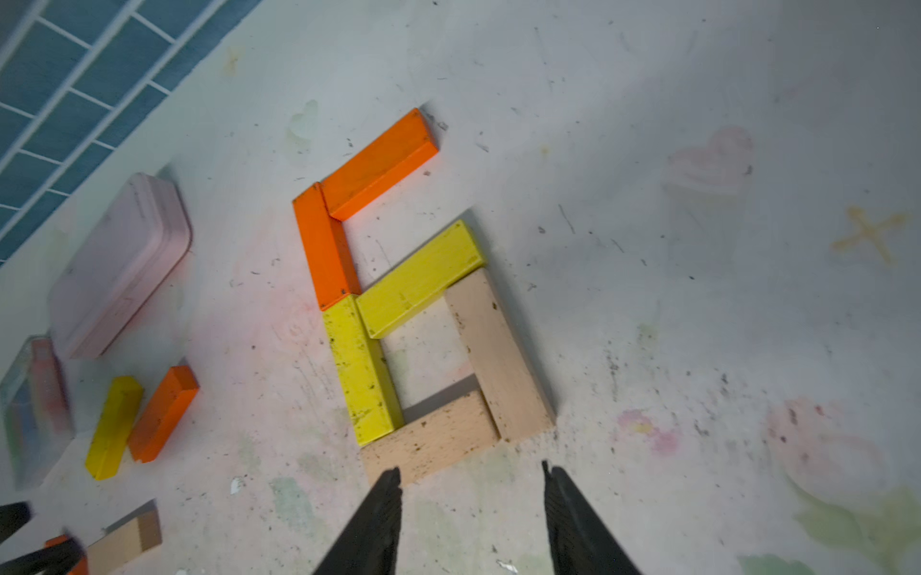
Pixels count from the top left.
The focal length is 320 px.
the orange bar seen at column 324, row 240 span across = 32 mm.
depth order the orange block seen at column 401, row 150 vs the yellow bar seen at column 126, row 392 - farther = The yellow bar.
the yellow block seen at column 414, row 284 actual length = 89 mm.
